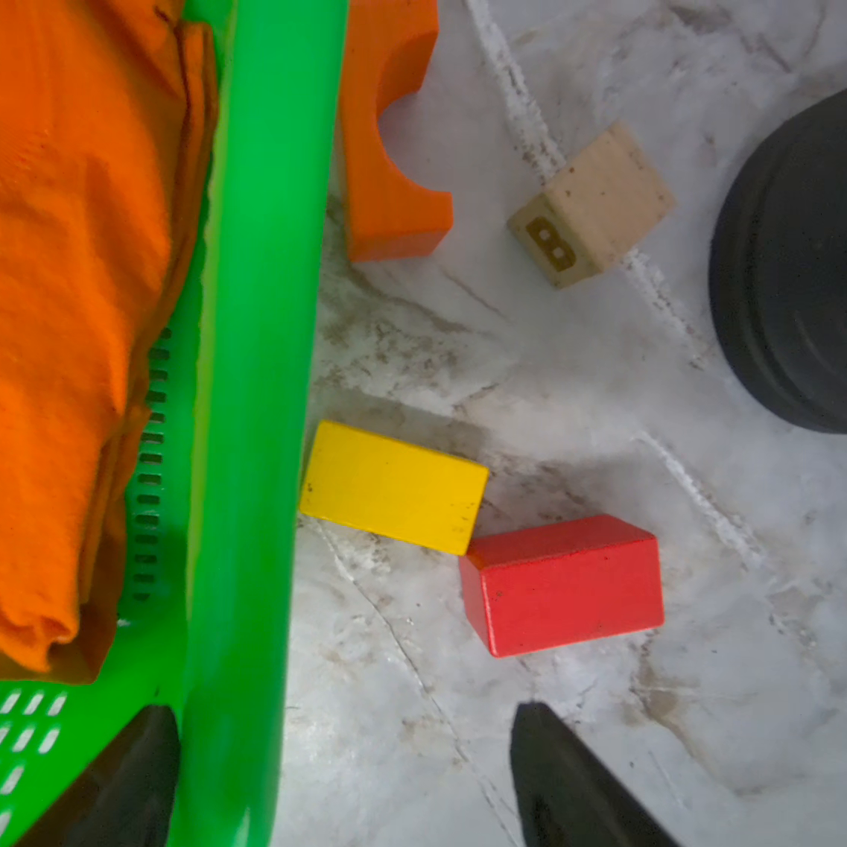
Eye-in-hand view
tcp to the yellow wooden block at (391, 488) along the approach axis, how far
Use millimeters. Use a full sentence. The approach depth from the fingertips to the yellow wooden block at (391, 488) is about 79 mm.
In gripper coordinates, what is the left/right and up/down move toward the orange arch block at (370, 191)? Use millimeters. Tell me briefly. It's 5 mm right and 84 mm up.
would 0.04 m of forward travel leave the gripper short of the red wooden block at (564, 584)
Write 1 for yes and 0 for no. 1
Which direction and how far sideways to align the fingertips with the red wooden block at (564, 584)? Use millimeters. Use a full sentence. Taken left-right from the claw, the red wooden block at (564, 584) is located 66 mm right.
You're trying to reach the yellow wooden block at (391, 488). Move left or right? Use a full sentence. The lateral correction needed for the yellow wooden block at (391, 488) is to the right.
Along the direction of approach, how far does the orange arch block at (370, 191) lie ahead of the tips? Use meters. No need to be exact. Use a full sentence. In the gripper's forward direction, the gap from the tips to the orange arch block at (370, 191) measures 0.09 m.
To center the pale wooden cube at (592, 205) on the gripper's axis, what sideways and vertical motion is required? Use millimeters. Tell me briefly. Move the gripper 70 mm right and 81 mm up.
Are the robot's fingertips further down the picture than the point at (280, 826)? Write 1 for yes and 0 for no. 0.
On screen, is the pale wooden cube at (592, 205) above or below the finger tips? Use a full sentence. The pale wooden cube at (592, 205) appears above the finger tips in the photo.
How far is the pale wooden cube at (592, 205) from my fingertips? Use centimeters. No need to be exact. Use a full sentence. The gap between the jaw tips and the pale wooden cube at (592, 205) is about 14 cm.
